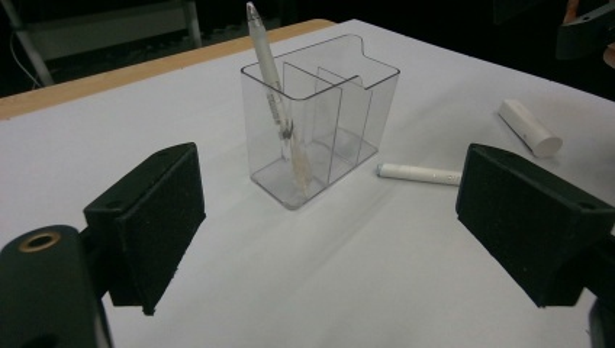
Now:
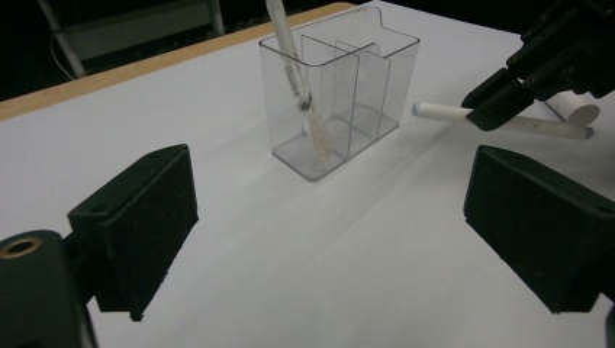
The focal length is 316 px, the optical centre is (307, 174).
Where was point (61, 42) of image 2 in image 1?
[23, 40]
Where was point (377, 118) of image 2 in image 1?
[358, 144]
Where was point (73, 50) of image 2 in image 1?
[36, 49]
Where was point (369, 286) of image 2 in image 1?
[349, 323]
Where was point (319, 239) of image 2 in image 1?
[299, 272]
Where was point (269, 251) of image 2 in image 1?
[247, 286]
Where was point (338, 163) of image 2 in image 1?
[318, 190]
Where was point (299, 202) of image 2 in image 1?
[278, 231]
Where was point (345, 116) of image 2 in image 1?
[326, 141]
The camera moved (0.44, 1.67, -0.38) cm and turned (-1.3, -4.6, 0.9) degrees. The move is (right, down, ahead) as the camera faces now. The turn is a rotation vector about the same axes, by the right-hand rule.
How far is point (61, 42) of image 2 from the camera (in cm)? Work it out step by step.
Same point in image 1: (23, 40)
Lens distortion: small
With the camera's turn undone = (23, 40) rotated by (1.3, 4.6, -0.9) degrees = (62, 45)
Parallax in y = 45 − 42 = 3 px, too small to triangulate
Depth by eye ≈ 135.1 cm
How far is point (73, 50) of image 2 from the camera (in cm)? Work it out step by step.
Same point in image 1: (36, 49)
Lens distortion: small
With the camera's turn undone = (36, 49) rotated by (1.3, 4.6, -0.9) degrees = (73, 53)
Parallax in y = 53 − 50 = 3 px, too small to triangulate
Depth by eye ≈ 139.7 cm
